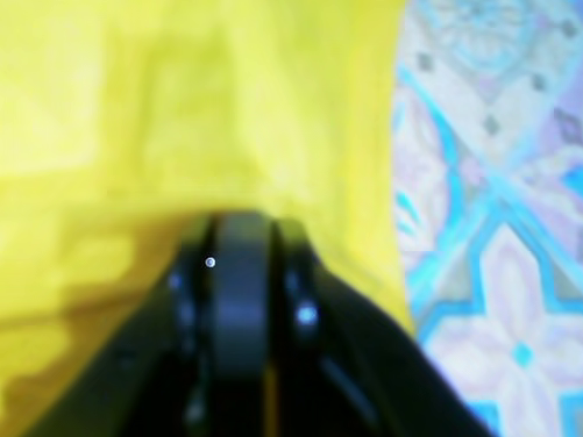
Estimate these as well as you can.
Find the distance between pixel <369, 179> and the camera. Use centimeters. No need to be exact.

Depth: 22 centimeters.

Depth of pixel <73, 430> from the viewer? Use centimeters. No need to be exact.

Approximately 7 centimeters.

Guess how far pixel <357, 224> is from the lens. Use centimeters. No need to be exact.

That's 21 centimeters.

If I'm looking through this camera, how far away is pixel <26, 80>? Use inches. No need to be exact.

7 inches.

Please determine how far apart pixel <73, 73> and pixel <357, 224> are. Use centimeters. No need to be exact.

Straight line: 10 centimeters.

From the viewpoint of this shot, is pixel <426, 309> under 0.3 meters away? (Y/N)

Y

